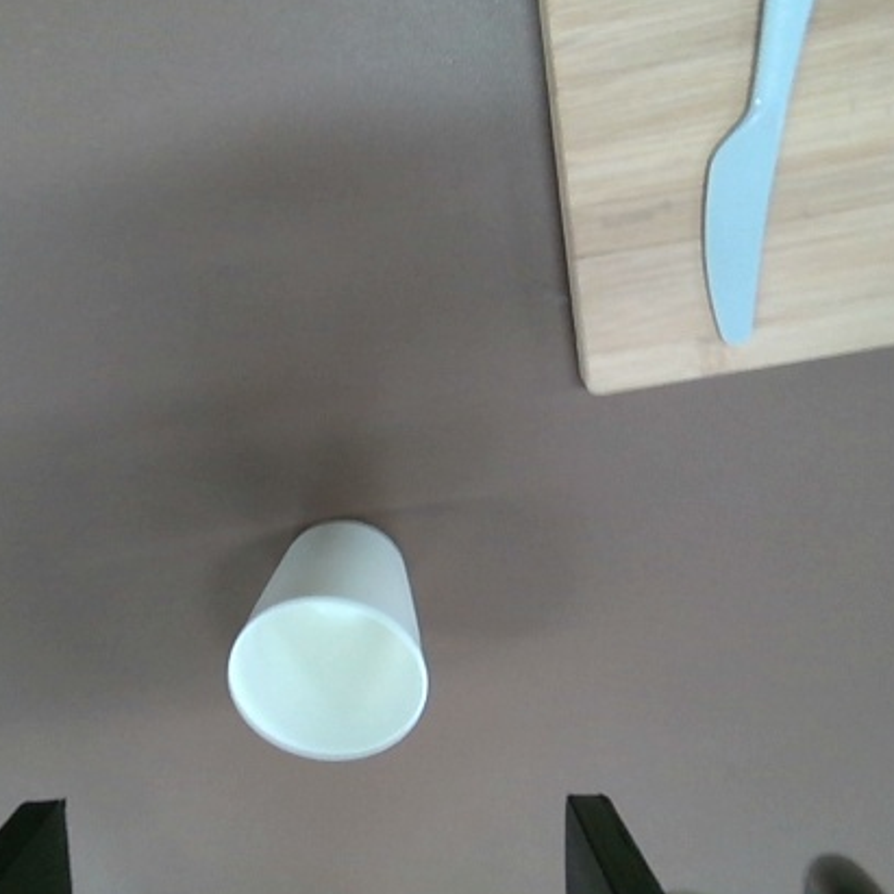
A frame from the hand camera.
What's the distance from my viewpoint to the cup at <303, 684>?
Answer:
35.9 centimeters
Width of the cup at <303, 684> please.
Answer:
7.3 centimeters
